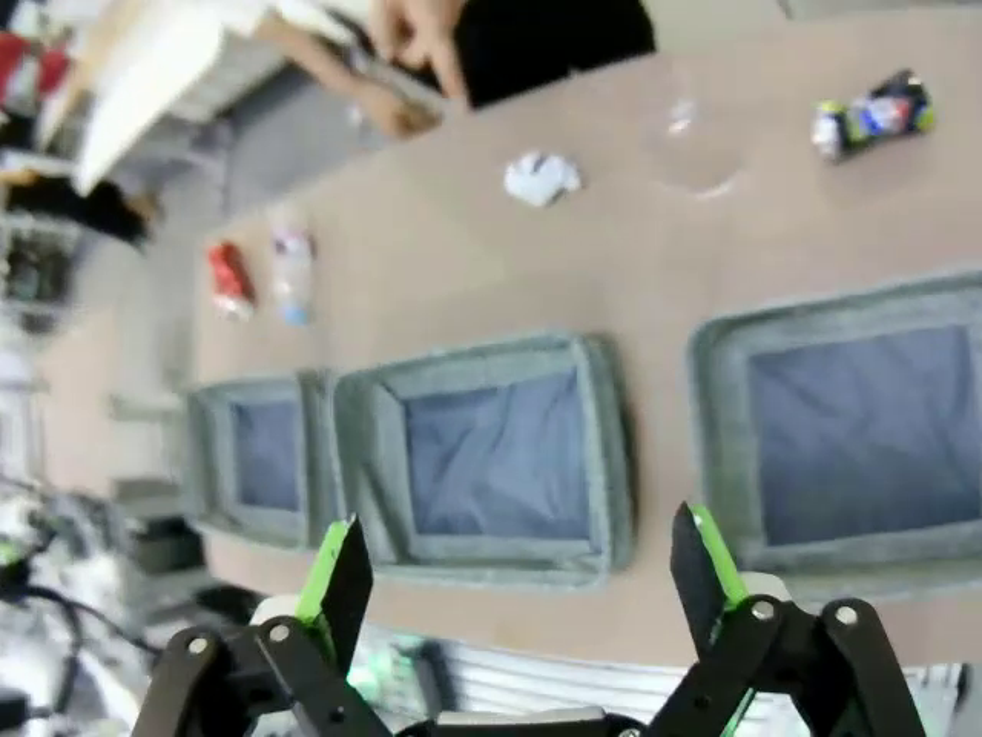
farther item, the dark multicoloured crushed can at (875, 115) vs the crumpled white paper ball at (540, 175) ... crumpled white paper ball
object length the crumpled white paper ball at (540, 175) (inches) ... 3.0
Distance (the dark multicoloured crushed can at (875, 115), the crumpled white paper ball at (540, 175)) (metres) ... 0.315
